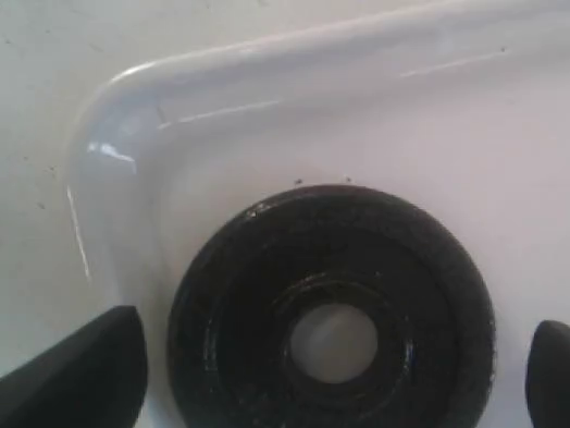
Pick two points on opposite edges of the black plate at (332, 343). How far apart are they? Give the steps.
Real span ~ 8.3 cm
Edges: (169, 348), (492, 348)
Span in the image = 492 - 169 = 323 px
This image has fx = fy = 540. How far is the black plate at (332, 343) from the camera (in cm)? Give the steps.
Depth = focal length * real span / span in the image = 540 * 8.3 / 323 = 13.9 cm
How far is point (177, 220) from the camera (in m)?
0.15
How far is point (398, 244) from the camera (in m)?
0.14
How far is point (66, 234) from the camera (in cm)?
14.9
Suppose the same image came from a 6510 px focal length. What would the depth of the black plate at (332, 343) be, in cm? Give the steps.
Depth = focal length * real span / span in the image = 6510 * 8.3 / 323 = 167.3 cm
